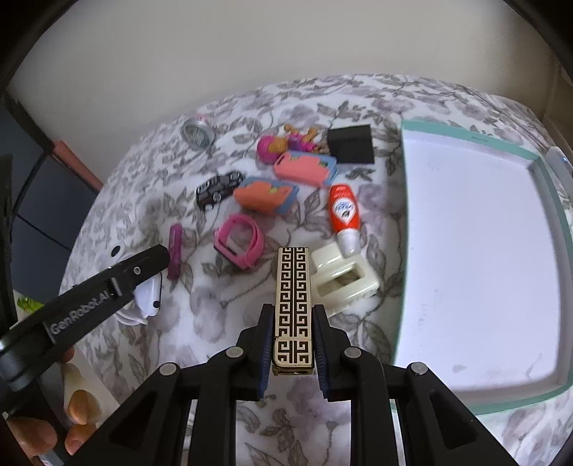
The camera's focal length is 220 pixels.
For my lab report, what is the width of the orange-red bottle at (343, 206)?
0.026 m.
Work out how far the black box at (349, 144) is from the camera's viewpoint.
0.212 m.
Tell me how far into the scene the orange-red bottle at (343, 206) sits, measured from the camera.
0.196 m.
